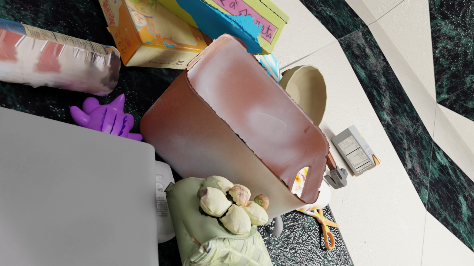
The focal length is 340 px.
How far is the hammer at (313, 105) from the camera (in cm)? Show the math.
Opposite edges: (292, 68), (347, 183)
Real size across the line of sight ≈ 29.4 cm
Size in the image = sqrt((347 - 292)^2 + (183 - 68)^2) = 127 px
Depth = focal length * real size / size in the image = 340 * 29.4 / 127 = 78.7 cm
